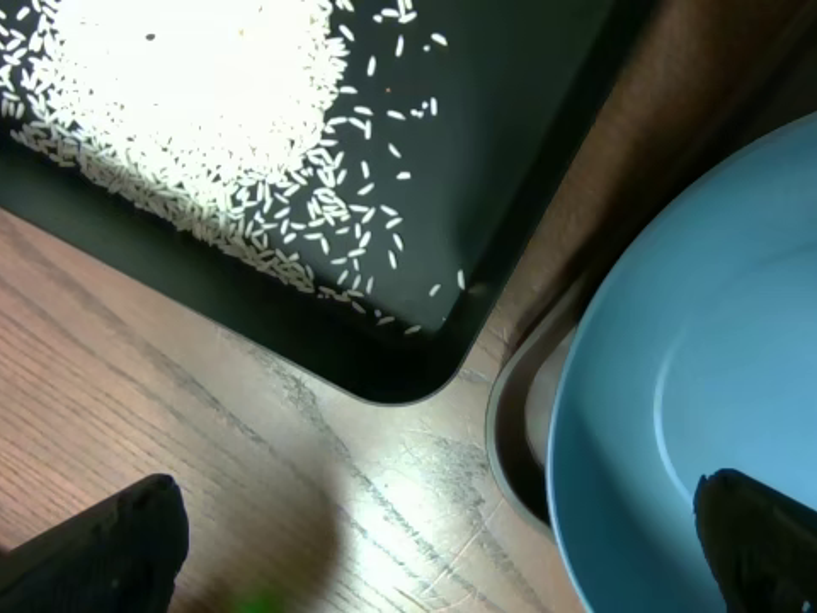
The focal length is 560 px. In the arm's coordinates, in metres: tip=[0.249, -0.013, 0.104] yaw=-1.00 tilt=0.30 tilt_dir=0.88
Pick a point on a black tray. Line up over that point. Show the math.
Black tray: pixel (521, 75)
Going straight down, the gripper lands at: (456, 372)
Offset right in the image ≈ 0.019 m
Offset up in the image ≈ 0.094 m
Image right, in the arm's axes = (cos(yaw), sin(yaw)) = (cos(-1.00), sin(-1.00)) = (0.540, -0.841)
Image up, in the arm's axes = (-sin(yaw), cos(yaw)) = (0.841, 0.540)
Move = offset right × image right + offset up × image up = 0.019 × (0.540, -0.841) + 0.094 × (0.841, 0.540) = (0.089, 0.035) m
Target = tip + move = (0.249, -0.013) + (0.089, 0.035) = (0.338, 0.022) m
Distance to move = √(0.089² + 0.035²) = 0.096 m
Lined up before moving (within 0.02 m)? 0.096 ≥ 0.02, so no
